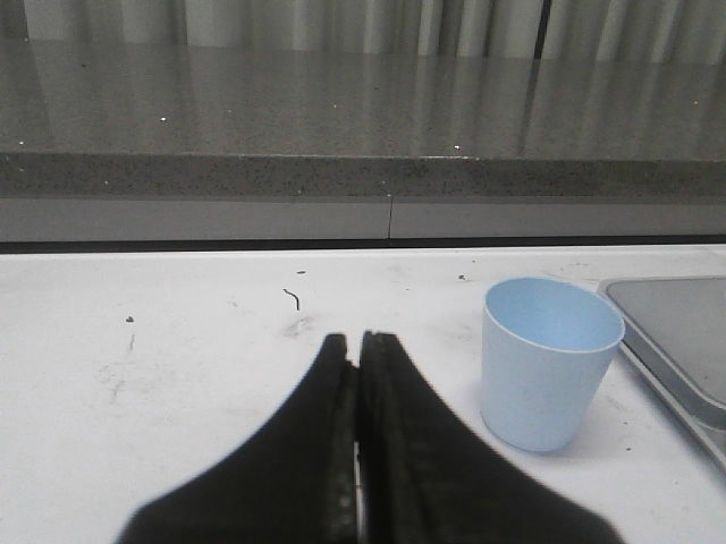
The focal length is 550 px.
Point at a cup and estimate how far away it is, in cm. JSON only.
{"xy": [553, 333], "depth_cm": 35.3}
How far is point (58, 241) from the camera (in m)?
0.52
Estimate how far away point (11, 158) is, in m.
0.47
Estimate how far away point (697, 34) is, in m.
1.16
